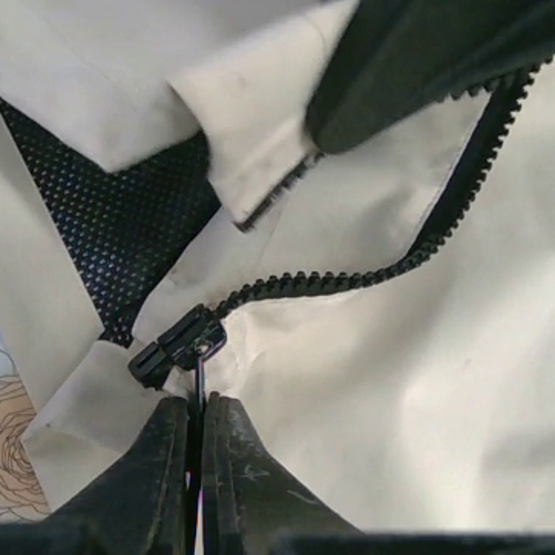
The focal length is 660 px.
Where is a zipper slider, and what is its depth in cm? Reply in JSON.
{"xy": [195, 338], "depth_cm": 13.5}
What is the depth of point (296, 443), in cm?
17.2
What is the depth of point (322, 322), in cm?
17.9
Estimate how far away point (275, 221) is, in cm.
17.4
